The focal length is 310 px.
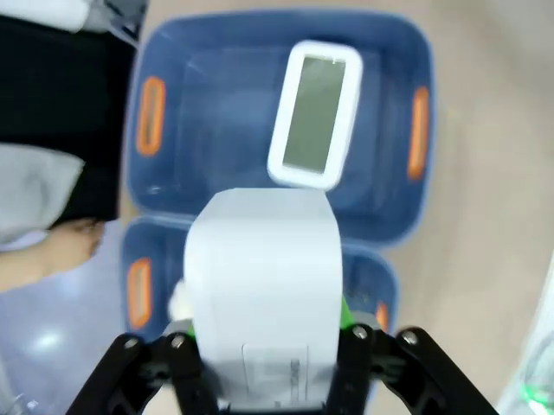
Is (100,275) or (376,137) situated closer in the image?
(376,137)

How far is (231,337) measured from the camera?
0.300ft

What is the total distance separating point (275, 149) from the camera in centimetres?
29.3

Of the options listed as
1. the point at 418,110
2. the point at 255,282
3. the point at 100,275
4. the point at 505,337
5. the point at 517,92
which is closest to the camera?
the point at 255,282

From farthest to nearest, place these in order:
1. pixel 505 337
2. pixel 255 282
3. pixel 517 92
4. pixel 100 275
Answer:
pixel 100 275
pixel 505 337
pixel 517 92
pixel 255 282

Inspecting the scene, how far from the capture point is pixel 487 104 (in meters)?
0.29

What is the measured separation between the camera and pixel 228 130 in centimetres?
35.3

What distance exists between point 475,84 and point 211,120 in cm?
31.8

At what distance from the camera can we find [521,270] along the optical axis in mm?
308

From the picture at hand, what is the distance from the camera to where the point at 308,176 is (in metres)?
0.29

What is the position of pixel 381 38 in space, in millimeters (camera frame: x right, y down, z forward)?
(104, -172, 266)

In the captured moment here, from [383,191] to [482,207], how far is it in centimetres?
12.6

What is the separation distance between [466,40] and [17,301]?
2432 millimetres

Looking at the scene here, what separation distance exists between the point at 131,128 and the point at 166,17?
0.20 meters

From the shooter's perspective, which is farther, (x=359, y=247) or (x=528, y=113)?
(x=528, y=113)

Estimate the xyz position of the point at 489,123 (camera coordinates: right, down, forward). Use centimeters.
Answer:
(24.8, -10.4, 29.7)

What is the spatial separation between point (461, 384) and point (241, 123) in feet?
1.09

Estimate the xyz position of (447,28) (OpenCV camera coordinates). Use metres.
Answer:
(0.204, -0.221, 0.291)

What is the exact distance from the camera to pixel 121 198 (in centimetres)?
39.5

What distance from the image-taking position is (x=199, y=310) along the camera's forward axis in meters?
0.09

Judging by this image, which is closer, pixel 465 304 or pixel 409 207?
pixel 409 207

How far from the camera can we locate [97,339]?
53.63 inches

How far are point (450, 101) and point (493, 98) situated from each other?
6.1 cm
